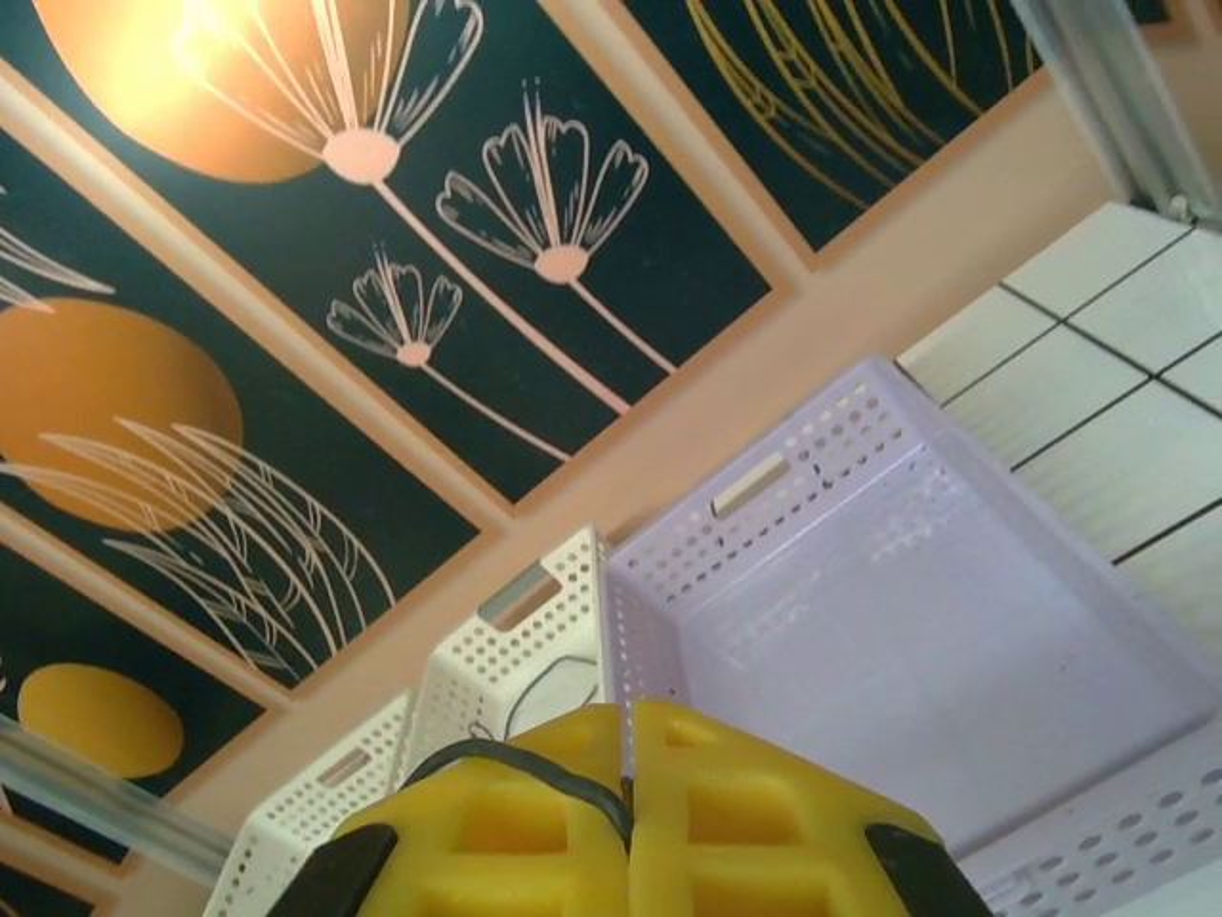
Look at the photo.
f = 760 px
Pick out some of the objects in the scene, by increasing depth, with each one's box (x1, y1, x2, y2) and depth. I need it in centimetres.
1. lavender plastic basket: [603, 359, 1222, 915]; 47.8 cm
2. white plastic basket: [407, 527, 601, 766]; 69.4 cm
3. white plastic basket: [204, 693, 411, 917]; 71.3 cm

